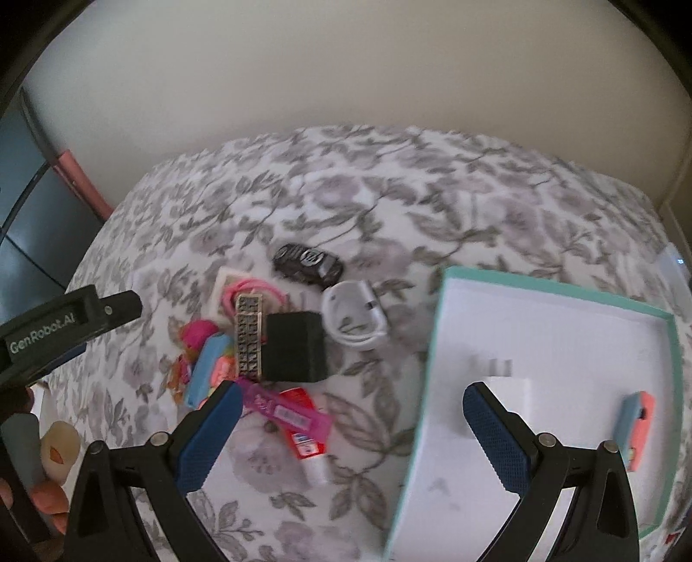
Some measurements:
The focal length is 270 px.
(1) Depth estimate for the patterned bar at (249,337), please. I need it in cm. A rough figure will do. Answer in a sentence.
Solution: The patterned bar at (249,337) sits about 19 centimeters away.
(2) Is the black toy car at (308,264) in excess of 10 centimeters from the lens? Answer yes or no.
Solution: Yes.
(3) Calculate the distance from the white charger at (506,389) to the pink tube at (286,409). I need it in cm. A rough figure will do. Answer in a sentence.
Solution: My estimate is 15 centimeters.
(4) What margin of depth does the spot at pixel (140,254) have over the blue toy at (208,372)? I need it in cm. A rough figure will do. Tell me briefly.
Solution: Around 16 centimeters deeper.
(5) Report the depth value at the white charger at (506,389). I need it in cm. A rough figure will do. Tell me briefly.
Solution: 14 centimeters or so.
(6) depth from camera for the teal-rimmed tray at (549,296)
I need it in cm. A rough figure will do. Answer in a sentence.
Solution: The camera is 18 centimeters from the teal-rimmed tray at (549,296).
